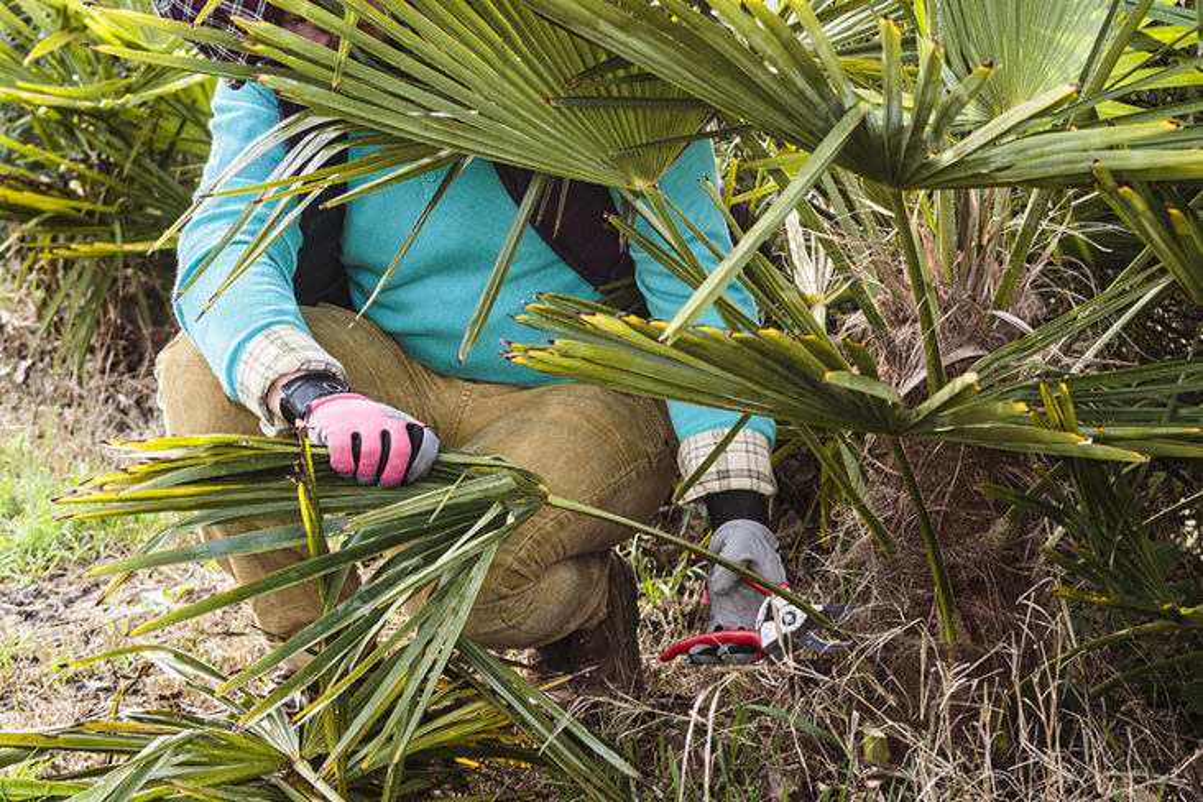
1. I'm about to grab the brown shoe. How wide is it? [meters] No need to be exact.
0.1m
2. What's the biggest dimension of the pruning shears? [meters] No need to be exact.
0.2m
3. If you stretched a string from the teal cardigan sleeve near column 211, row 227 straight to the pink and black glove near column 360, row 431, how long would it be? [meters] No need to be exact.
0.4m
